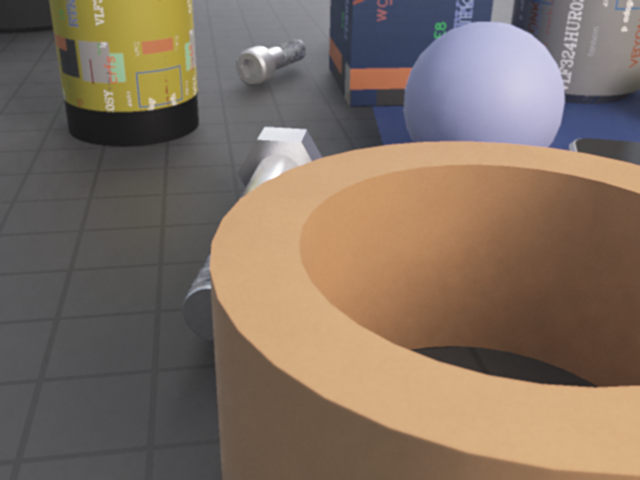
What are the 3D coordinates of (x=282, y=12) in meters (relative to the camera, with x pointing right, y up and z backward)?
(-0.029, 0.178, -0.573)

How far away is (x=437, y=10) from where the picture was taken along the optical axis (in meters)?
0.34

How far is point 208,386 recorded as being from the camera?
16.6 centimetres

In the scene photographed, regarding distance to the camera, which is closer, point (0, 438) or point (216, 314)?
point (216, 314)

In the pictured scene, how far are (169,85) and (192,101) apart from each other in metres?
0.02

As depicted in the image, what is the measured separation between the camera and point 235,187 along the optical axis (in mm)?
267

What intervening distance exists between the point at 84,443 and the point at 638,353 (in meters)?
0.12

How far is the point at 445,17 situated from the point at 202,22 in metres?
0.25

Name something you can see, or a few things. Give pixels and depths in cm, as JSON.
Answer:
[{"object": "ball", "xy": [485, 88], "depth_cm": 23.8}]

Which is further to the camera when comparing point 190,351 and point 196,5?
point 196,5

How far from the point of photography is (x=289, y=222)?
0.435ft

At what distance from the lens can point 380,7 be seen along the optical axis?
0.33 metres

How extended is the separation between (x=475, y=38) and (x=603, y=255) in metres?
0.11

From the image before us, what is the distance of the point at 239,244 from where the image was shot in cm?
12.5

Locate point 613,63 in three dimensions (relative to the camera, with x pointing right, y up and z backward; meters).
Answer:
(0.141, 0.085, -0.352)

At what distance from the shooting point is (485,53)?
241 mm

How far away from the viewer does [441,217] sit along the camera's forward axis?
6.48 inches

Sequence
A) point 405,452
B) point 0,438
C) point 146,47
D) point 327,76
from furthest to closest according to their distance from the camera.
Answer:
point 327,76, point 146,47, point 0,438, point 405,452
